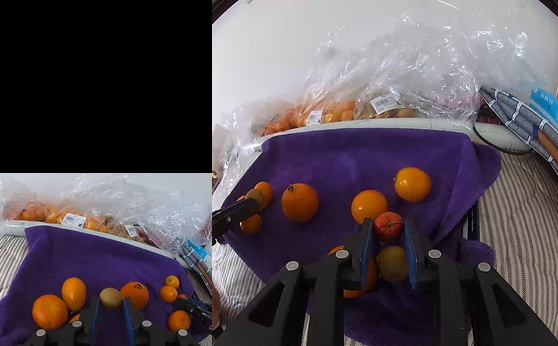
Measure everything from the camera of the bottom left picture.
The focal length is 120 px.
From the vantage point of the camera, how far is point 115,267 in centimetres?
22.7

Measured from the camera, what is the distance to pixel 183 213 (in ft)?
0.917

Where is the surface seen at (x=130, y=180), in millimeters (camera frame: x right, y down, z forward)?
(73, -248, 312)

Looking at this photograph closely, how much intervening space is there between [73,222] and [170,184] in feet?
1.187

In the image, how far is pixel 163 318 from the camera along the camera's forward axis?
0.549 feet

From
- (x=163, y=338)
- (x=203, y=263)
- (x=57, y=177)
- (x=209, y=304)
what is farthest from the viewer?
(x=203, y=263)

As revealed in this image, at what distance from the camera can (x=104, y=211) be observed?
1.075 feet

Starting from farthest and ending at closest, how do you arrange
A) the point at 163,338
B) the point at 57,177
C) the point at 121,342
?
the point at 57,177 → the point at 121,342 → the point at 163,338

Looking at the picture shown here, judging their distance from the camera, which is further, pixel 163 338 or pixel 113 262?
pixel 113 262

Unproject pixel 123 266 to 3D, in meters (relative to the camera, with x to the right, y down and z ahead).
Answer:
(0.034, 0.013, 0.237)

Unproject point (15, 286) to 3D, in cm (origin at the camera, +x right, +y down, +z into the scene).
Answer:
(-10.0, 2.7, 10.2)

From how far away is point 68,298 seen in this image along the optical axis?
0.417ft

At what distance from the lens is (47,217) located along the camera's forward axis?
0.904 ft

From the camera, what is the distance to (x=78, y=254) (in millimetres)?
216

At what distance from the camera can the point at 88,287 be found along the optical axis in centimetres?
17.4

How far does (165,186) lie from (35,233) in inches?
16.64

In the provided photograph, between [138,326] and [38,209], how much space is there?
0.345 meters

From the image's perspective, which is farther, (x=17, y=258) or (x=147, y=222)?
(x=147, y=222)

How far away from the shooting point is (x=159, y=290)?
215mm

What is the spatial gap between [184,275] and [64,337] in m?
0.294

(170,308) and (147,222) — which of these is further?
(147,222)

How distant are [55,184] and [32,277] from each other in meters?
0.290

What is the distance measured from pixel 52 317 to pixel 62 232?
0.506 ft
